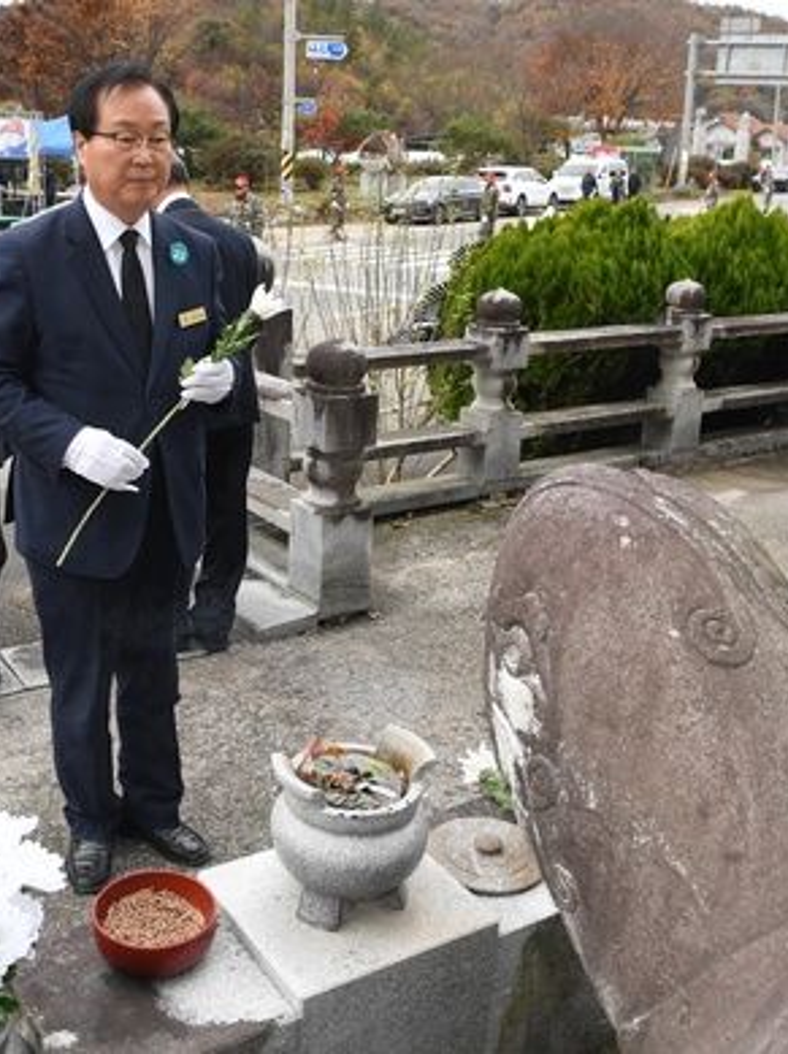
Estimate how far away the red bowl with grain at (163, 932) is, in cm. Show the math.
Edge pixels: (90, 925), (219, 925)
Actual span ~ 26.7 cm
Span in pixels = 219 - 90 = 129 px
Focal length ~ 1230 px
Depth = focal length * actual span / span in pixels = 1230 * 26.7 / 129 = 254.6 cm
